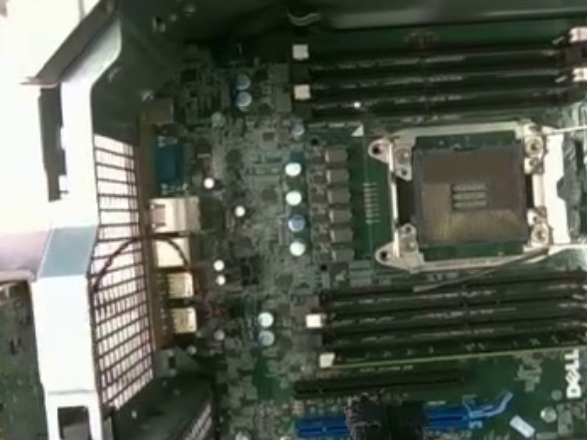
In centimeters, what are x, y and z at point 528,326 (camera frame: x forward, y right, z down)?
(34.2, 12.5, 5.6)

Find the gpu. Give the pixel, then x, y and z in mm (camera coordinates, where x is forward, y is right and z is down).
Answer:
(16, 425), at (316, -127, 95)

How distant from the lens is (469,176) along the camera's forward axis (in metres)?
0.344

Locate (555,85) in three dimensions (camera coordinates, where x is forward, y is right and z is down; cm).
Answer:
(33.9, 13.8, -7.1)

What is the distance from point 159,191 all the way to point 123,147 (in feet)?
0.142

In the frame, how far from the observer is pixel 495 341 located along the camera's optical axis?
344 millimetres

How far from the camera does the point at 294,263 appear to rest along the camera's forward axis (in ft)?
1.158

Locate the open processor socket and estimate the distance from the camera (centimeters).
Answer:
[464, 194], 34.4 centimeters

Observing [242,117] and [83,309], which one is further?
[242,117]

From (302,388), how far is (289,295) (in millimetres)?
49

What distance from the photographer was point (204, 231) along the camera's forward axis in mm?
354

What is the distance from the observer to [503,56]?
1.119 feet

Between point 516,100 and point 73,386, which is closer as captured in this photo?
point 73,386

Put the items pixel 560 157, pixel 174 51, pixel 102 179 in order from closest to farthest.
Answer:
pixel 102 179
pixel 174 51
pixel 560 157

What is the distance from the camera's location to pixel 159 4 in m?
0.264

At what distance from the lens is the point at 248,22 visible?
0.332m

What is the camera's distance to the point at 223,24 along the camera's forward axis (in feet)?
1.090

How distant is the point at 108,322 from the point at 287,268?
109 mm

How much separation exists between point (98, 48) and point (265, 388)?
0.669 ft
